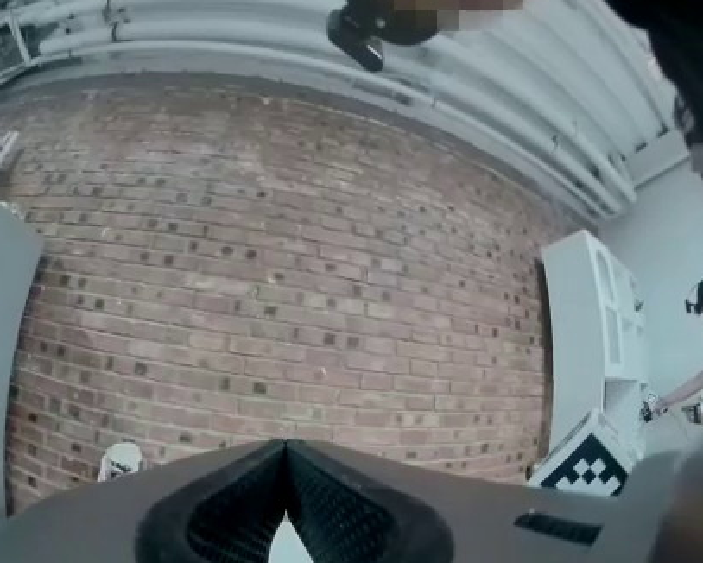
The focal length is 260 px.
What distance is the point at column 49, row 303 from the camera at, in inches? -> Its depth is about 18.5 in.
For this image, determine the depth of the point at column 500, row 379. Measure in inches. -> About 40.3 in from the camera.
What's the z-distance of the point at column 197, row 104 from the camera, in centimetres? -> Its depth is about 90.9 cm.
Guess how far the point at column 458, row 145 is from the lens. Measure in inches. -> Roughly 56.3 in from the viewpoint.
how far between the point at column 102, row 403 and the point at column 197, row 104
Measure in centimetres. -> Best guess: 123.1 cm.
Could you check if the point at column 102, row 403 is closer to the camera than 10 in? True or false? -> False
